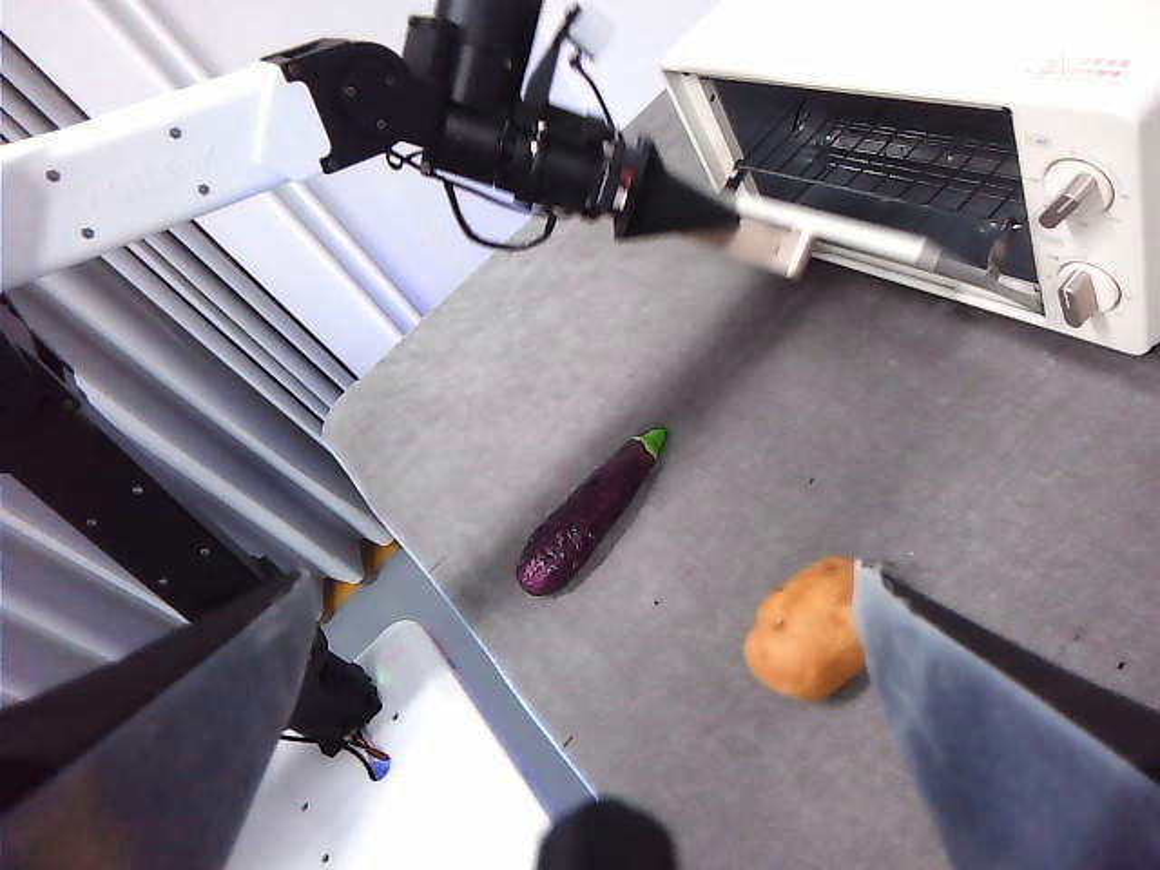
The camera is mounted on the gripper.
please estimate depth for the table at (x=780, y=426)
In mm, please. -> 625 millimeters
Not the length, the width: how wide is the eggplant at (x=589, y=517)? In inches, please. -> 1.6 inches
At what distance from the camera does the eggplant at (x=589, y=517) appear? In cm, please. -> 62.3 centimeters
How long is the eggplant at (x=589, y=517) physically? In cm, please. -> 17.2 centimeters
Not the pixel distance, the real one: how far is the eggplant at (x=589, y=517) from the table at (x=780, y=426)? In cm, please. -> 16.1 centimeters
